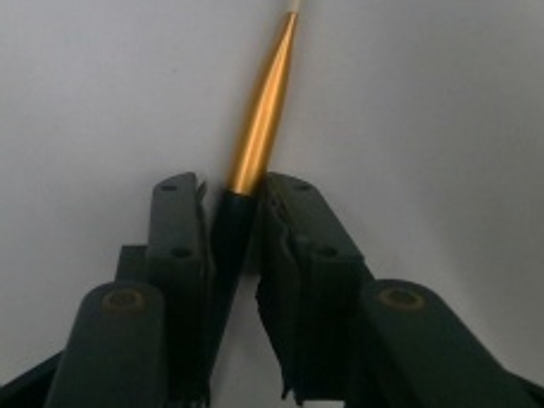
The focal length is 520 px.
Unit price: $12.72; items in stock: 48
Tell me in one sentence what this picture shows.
A dark two-fingered gripper is around a slim, brush-like object with a black handle and a shiny gold section, against a plain light gray surface.

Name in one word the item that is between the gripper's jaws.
Paintbrush

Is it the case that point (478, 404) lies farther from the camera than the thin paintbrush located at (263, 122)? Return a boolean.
false

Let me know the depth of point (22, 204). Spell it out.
four inches

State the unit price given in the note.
$12.72

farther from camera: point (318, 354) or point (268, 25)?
point (268, 25)

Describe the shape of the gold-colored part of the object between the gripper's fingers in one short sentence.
It is long, smooth and tapered, getting narrower toward the top.

